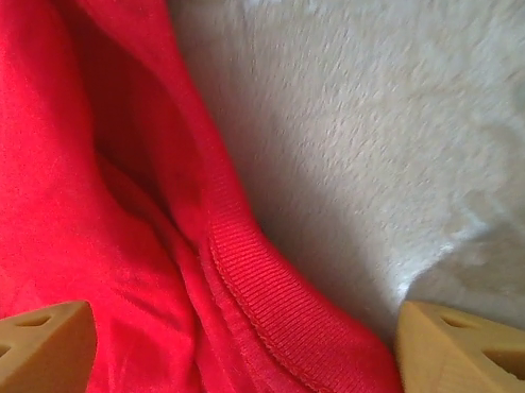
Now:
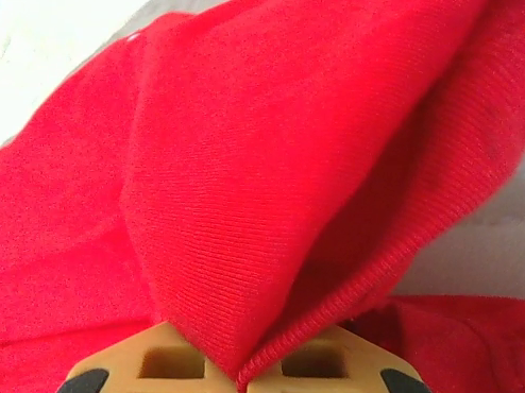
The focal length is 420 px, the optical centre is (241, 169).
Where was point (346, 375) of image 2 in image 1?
on the gripper
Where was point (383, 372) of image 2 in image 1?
on the gripper
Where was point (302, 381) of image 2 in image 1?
on the gripper
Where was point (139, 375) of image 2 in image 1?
on the gripper
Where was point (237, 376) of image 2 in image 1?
on the gripper
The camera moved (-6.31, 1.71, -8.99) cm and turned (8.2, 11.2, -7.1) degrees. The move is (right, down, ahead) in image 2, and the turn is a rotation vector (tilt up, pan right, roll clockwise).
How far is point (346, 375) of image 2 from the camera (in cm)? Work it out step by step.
Same point in image 1: it moves with the camera, so can't triangulate
Depth by eye: about 6.4 cm
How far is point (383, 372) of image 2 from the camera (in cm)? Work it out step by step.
Same point in image 1: it moves with the camera, so can't triangulate
Depth by eye: about 6.3 cm
